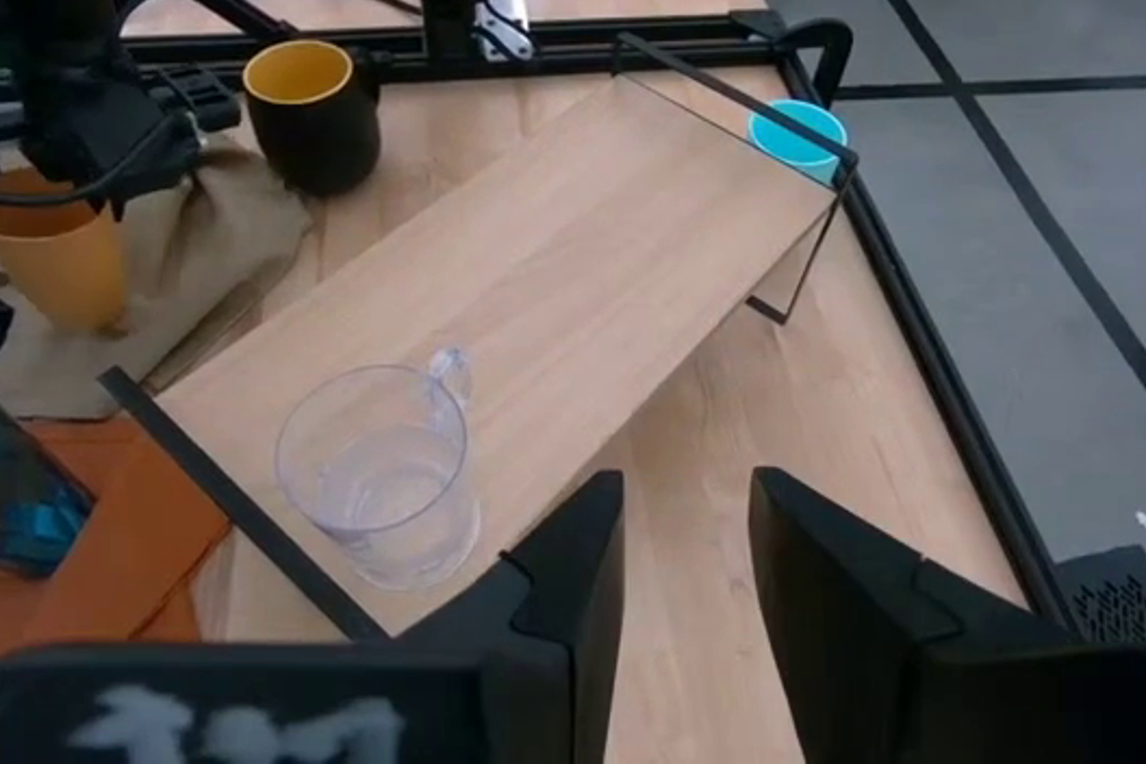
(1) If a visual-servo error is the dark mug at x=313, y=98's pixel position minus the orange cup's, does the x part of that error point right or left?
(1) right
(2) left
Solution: 1
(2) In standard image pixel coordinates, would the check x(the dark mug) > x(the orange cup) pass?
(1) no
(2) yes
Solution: 2
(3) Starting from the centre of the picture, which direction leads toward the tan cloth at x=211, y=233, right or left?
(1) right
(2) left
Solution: 2
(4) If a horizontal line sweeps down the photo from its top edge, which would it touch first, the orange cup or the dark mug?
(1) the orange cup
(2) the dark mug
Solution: 2
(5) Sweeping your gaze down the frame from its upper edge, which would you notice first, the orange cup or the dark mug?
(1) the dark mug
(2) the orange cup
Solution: 1
